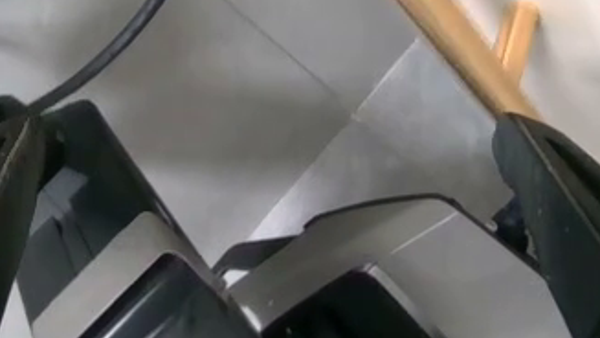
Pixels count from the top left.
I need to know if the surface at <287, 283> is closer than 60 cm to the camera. no
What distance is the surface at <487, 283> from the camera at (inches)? 30.4
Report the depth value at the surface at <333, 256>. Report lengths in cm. 79.1
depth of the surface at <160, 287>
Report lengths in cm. 58.9
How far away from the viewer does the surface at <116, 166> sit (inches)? 28.6
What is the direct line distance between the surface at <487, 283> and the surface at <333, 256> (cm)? 18.9
